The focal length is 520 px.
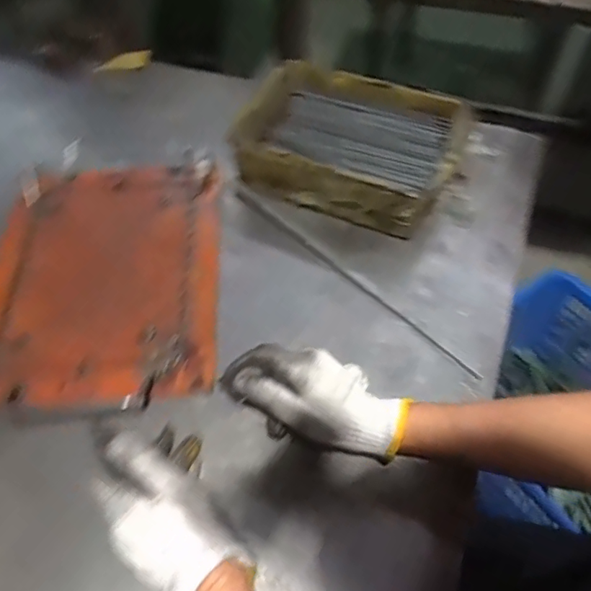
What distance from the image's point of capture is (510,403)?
16.04 inches

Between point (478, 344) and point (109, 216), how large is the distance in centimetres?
41.6

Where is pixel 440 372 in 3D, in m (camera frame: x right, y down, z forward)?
(0.139, 0.074, 0.494)

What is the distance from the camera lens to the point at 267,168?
587 mm

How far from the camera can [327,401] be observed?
41.3 cm

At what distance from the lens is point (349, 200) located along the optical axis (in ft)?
1.85

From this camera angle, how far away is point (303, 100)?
0.65 metres

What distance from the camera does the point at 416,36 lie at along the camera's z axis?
169.8cm

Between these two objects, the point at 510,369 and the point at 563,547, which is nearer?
the point at 563,547

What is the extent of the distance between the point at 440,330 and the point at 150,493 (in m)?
0.31

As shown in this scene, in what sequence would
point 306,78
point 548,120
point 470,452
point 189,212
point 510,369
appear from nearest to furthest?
point 470,452 < point 189,212 < point 306,78 < point 510,369 < point 548,120

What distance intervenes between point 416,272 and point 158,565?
36.9 cm

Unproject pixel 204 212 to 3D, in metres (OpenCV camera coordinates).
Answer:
(-0.105, -0.095, 0.593)

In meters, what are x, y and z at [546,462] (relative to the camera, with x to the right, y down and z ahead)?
(0.188, 0.125, 0.387)

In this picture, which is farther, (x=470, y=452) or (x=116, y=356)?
(x=116, y=356)

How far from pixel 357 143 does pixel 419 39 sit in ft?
4.41

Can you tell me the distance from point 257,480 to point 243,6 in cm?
162.5

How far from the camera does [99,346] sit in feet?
1.66

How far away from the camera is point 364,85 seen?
0.64 meters

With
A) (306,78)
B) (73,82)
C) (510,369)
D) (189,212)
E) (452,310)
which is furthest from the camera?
(510,369)

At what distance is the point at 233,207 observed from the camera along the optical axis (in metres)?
0.61

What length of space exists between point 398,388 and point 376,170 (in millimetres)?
254

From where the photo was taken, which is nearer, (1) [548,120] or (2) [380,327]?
(2) [380,327]
